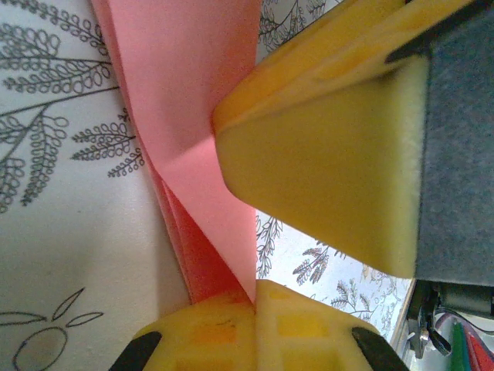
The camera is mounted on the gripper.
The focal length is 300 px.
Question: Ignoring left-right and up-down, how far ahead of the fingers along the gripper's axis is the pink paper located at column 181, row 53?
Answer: 0.012 m

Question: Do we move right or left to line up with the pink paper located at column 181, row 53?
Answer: left

